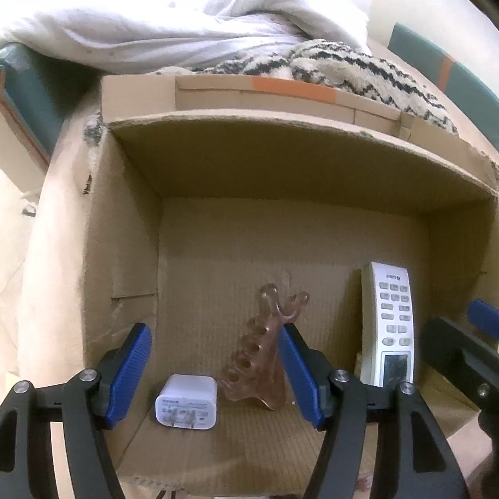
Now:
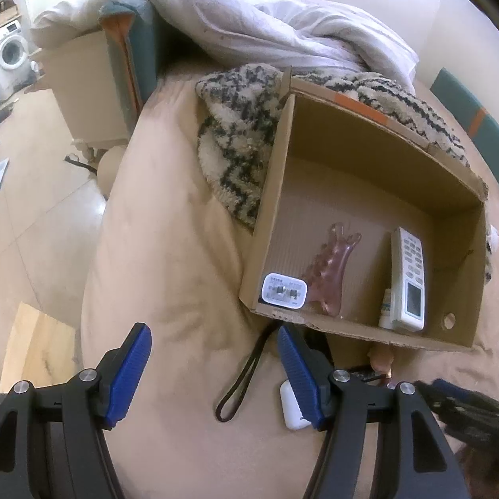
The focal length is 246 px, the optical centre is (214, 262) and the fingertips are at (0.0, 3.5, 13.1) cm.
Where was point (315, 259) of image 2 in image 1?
[241, 343]
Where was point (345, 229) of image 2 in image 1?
[284, 288]
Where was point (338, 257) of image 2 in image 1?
[272, 337]
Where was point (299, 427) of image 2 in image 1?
out of view
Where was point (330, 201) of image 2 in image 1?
[253, 252]
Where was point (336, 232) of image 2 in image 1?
[268, 298]
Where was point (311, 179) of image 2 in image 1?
[220, 225]
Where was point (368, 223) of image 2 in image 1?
[320, 266]
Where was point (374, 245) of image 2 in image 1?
[333, 299]
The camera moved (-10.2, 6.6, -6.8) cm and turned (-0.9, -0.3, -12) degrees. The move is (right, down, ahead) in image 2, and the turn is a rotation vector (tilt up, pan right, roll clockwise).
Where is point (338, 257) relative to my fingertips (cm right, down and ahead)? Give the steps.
In image 1: (272, 337)
Lens distortion: large, but it has little effect on this depth
Without the rotation = (272, 337) rotated by (0.9, 0.3, 12) degrees = (257, 343)
Shift in y = 343 - 257 = 86 px
Pixels from centre = 343 - 262 = 81 px
Depth = (focal length · move down - pixels from centre · move ahead) / shift = (246 · 6.6 - 81 · (-6.8)) / 86 = (1623.6 - (-550.8)) / 86 = 2174.4 / 86 = 25.3 cm
Right of the camera ≈ 14.1 cm
Down from the camera ≈ -0.5 cm
From the fingertips = (right, down, depth) - fingertips = (14.1, -0.5, 25.3) - (0.0, 3.5, 13.1) = (14.1, -4.0, 12.2) cm
Between the fingers? no
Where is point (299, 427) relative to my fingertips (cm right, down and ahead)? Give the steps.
In image 1: out of view, so can't triangulate
Depth by eye ≈ 18.5 cm
Right of the camera ≈ 8.1 cm
Down from the camera ≈ 15.8 cm
From the fingertips = (right, down, depth) - fingertips = (8.1, 15.8, 18.5) - (0.0, 3.5, 13.1) = (8.1, 12.3, 5.4) cm
Between the fingers? no
